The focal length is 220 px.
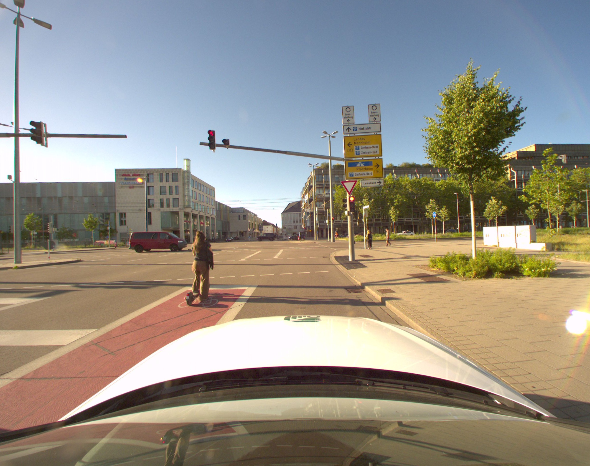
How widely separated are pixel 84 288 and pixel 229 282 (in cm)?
395

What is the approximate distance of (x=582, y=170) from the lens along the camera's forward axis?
60.0 m

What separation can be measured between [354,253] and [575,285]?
10.2 metres

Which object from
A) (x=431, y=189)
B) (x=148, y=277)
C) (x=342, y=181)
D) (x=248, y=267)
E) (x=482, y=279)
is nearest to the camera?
(x=482, y=279)

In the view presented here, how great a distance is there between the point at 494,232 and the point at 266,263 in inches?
634

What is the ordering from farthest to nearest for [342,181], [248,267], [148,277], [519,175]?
[519,175] → [342,181] → [248,267] → [148,277]

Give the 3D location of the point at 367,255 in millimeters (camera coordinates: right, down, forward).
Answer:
(4109, 1426, 13251)

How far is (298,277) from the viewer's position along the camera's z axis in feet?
25.0

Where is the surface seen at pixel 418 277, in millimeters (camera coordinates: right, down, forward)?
(3525, 1338, 6545)

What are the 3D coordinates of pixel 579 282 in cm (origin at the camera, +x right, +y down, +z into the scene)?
(642, 114, 505)

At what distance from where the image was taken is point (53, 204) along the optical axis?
59065 mm

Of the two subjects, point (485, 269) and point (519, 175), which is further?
point (519, 175)

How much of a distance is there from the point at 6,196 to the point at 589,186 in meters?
155

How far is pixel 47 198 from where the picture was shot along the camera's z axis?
193 ft

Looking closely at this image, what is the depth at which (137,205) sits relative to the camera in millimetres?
60648

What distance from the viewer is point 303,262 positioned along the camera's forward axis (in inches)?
429

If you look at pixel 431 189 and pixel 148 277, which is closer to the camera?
pixel 148 277

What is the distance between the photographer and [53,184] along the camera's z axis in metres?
59.2

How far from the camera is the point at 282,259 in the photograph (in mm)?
12306

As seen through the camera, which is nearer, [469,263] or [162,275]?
[469,263]

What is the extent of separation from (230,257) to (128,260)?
6216mm

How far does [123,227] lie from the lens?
60224 mm

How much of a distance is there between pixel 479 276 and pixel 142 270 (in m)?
12.4
